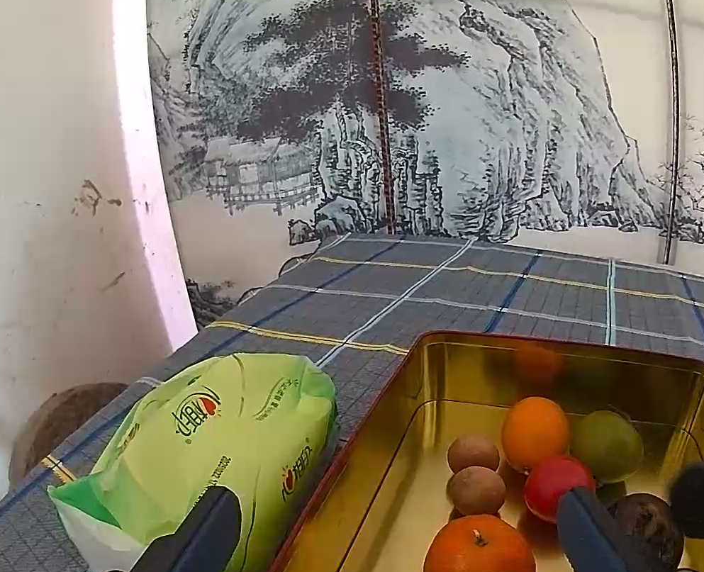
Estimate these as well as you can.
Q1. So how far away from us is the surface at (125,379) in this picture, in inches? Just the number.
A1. 34.8

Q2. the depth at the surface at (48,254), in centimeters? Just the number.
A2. 71.1

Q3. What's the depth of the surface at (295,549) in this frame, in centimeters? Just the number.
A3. 11.6

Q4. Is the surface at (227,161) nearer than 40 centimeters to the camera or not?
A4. no

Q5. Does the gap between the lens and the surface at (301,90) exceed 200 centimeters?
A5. no

